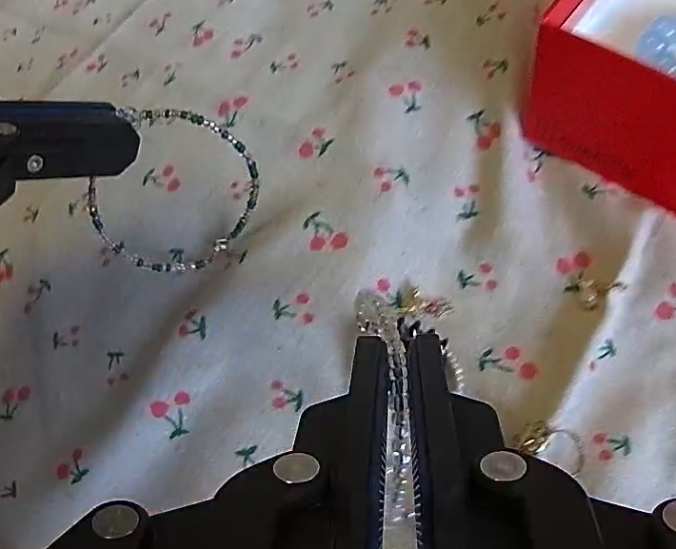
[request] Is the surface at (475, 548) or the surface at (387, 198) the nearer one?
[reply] the surface at (475, 548)
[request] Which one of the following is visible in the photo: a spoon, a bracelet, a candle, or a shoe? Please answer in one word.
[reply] Bracelet
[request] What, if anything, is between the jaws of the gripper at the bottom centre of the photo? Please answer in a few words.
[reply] A strand of clear beads
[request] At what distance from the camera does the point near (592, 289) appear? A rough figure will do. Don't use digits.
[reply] eighteen centimetres
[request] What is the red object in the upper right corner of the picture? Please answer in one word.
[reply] Box
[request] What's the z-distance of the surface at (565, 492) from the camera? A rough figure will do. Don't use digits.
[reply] seven centimetres
